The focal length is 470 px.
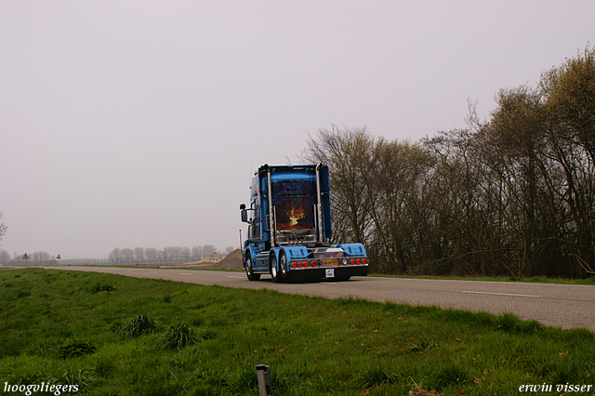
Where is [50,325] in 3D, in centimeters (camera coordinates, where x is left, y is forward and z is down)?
(444, 845, 230)

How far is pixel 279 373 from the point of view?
4.30m

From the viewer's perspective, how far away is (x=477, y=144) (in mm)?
23312

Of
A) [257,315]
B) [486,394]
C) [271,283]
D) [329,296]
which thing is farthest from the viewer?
[271,283]

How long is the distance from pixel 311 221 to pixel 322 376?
1436 centimetres

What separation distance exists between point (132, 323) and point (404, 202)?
23484mm

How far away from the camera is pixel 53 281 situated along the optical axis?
25.2 meters

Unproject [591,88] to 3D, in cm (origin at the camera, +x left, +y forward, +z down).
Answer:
(-1126, 1798, -418)

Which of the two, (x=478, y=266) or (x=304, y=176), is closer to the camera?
(x=304, y=176)

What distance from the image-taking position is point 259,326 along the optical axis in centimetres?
697

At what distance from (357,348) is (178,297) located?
7.98m

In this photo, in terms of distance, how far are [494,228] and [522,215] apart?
183 centimetres

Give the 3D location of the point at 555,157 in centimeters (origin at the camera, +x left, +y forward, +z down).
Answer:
(-1109, 2020, -174)

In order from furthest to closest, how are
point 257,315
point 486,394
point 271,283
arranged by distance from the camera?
1. point 271,283
2. point 257,315
3. point 486,394

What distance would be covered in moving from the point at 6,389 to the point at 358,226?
2830 cm

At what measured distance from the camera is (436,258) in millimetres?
26984

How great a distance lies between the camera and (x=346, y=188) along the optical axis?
32.0 m

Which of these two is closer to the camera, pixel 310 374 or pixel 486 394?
pixel 486 394

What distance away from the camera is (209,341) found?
20.2ft

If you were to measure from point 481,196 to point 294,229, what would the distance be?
1106cm

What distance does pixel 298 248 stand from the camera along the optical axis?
55.2 feet

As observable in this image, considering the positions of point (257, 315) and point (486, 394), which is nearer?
point (486, 394)

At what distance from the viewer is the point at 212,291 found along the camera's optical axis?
13.0m
